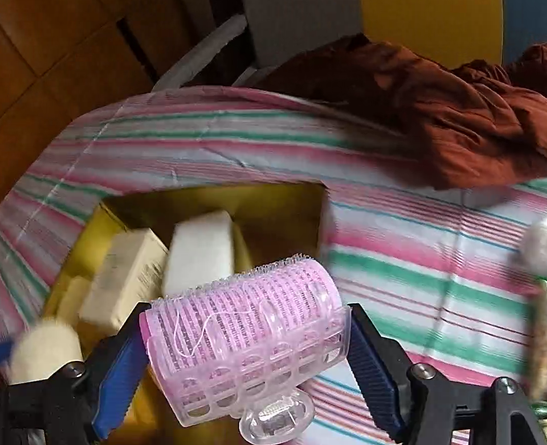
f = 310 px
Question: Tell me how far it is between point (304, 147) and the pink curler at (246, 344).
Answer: 29.0 cm

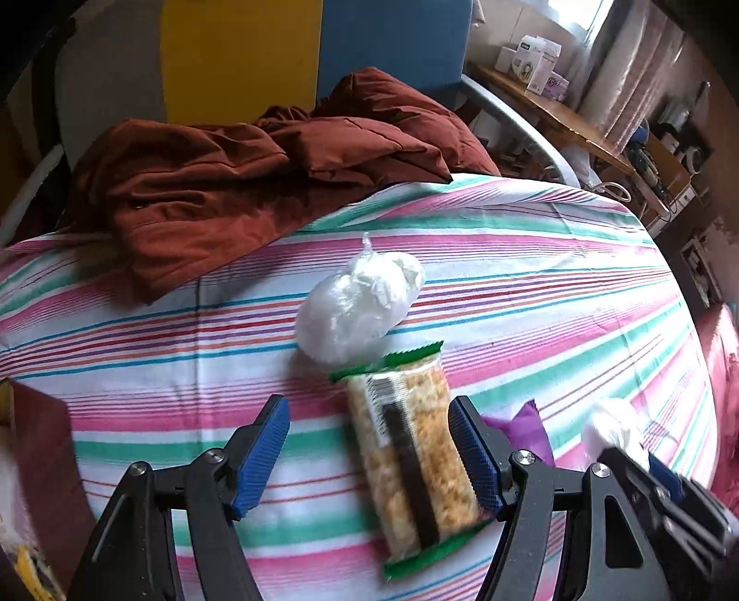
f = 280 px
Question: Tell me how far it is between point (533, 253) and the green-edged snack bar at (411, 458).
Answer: 20.5 cm

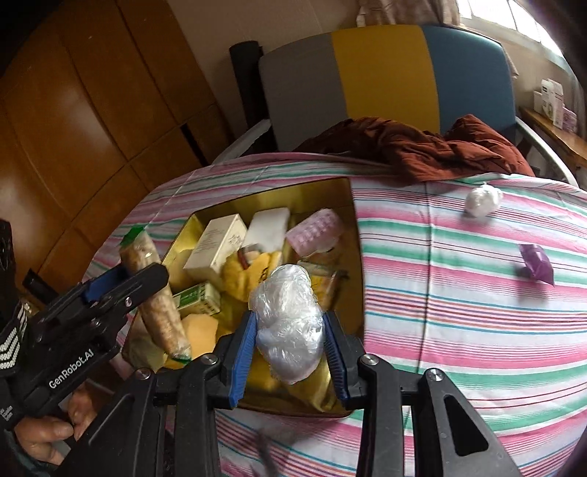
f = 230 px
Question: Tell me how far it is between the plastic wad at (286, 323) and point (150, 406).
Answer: 7.5 cm

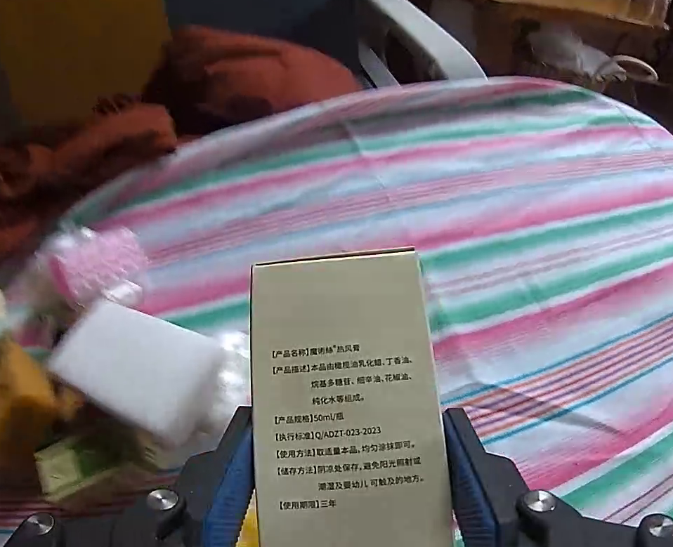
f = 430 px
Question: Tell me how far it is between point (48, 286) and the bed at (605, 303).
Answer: 41.4 cm

